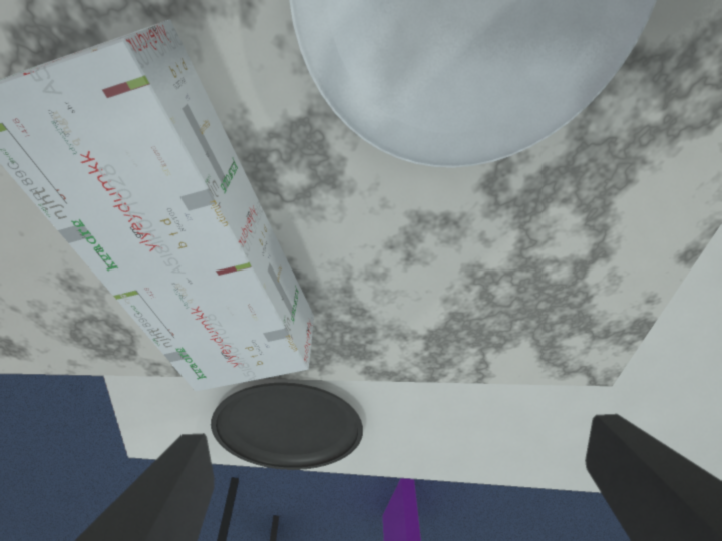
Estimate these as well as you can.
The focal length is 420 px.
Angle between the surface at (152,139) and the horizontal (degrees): 0 degrees
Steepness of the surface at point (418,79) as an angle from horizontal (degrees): 0 degrees
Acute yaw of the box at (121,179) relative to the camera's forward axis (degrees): 15 degrees
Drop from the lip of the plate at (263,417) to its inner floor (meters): 0.008m
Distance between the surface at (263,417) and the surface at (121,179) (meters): 0.264m
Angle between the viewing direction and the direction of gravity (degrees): 38 degrees
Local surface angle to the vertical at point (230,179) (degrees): 0 degrees
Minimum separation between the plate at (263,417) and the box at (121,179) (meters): 0.055m
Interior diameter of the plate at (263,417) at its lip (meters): 0.129m
